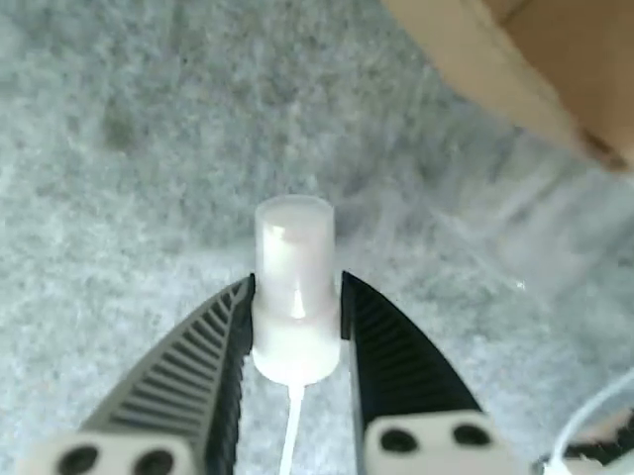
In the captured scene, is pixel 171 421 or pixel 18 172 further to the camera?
pixel 18 172

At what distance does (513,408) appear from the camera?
0.663 ft

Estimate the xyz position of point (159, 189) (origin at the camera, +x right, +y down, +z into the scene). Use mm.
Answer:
(-44, -15, 127)

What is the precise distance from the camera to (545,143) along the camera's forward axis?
13.3 cm

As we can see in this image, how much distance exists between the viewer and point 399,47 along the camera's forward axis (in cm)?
11.6

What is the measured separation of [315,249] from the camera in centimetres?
11.4

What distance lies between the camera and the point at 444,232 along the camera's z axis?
0.143 metres

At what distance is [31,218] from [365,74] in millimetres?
99

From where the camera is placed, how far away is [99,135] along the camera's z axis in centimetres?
11.7

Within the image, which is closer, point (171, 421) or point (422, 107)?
point (171, 421)

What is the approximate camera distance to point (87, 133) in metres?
0.116

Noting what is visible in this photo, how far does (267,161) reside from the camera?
12.7 centimetres

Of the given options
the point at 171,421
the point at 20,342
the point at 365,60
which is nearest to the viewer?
the point at 171,421

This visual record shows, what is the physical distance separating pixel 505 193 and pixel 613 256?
5.3cm

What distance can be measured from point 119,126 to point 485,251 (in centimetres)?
11.7

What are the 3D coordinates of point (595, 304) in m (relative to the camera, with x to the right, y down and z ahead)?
(0.106, 0.024, 0.170)

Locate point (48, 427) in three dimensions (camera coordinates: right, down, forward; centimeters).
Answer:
(-10.0, 7.0, 16.7)

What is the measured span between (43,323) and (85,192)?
0.050 meters

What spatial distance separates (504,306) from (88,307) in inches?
5.59

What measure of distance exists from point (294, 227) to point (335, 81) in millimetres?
40

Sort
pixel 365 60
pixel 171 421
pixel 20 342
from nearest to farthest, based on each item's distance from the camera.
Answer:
pixel 171 421 < pixel 365 60 < pixel 20 342

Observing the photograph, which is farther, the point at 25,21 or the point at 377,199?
the point at 377,199

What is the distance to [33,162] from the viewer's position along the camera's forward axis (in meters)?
0.117
